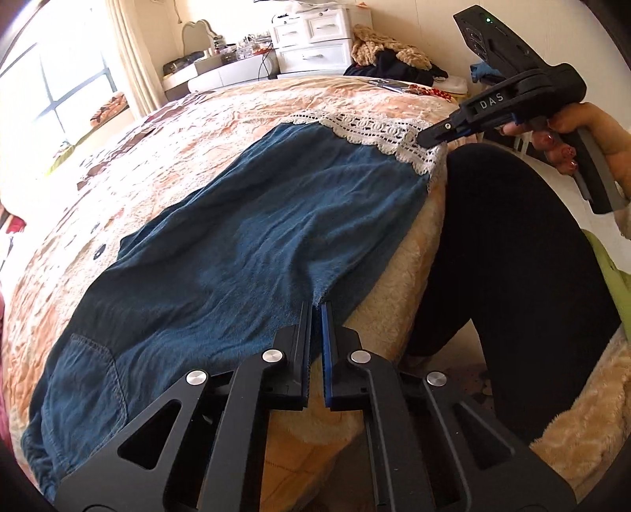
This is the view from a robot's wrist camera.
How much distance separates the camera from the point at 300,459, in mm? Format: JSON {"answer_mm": 107}
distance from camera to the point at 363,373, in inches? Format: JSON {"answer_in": 2.8}
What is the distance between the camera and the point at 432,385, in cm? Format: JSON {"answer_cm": 6.1}
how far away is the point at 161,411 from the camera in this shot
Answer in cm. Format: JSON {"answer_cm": 4.9}
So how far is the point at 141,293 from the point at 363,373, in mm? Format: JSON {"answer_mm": 154}
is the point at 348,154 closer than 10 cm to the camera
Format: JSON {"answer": false}
